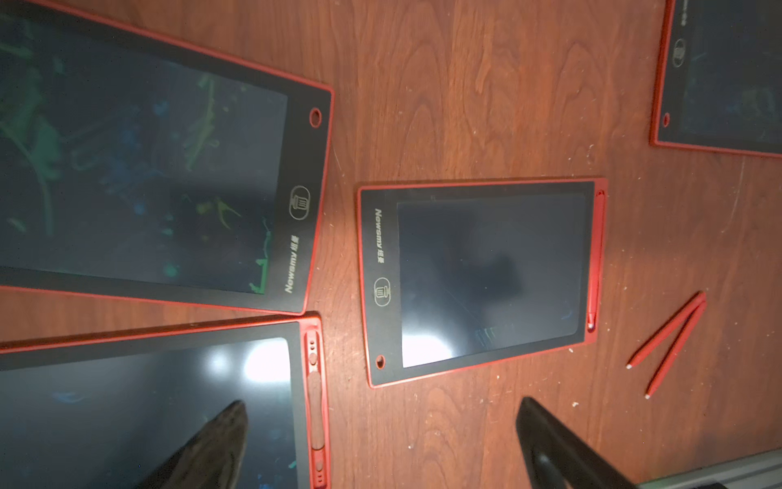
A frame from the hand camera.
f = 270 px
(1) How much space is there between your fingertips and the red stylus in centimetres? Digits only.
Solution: 37.4
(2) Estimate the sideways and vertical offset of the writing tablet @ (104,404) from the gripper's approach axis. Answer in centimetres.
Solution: 17.6 left, 6.9 down
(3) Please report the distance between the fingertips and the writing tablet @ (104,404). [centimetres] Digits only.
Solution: 19.6
